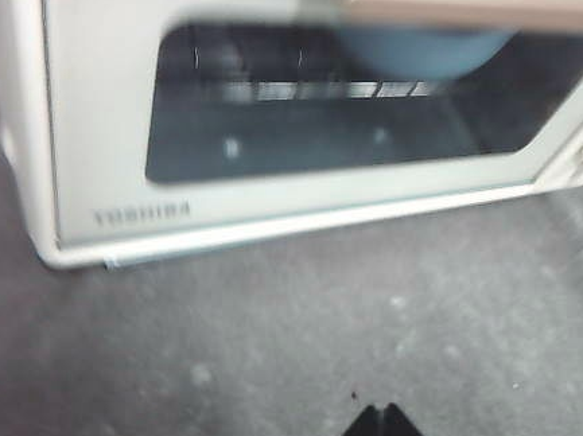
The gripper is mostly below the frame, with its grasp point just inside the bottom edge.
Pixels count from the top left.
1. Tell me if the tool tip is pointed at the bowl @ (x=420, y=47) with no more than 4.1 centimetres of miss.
No.
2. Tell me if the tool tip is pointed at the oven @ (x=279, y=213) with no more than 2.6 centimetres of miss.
No.
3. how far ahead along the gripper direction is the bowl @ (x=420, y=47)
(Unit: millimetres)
196 millimetres.
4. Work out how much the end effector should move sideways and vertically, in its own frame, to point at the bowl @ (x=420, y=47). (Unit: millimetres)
16 millimetres right and 70 millimetres up.
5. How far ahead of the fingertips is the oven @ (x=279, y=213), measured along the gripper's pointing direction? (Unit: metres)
0.206 metres.
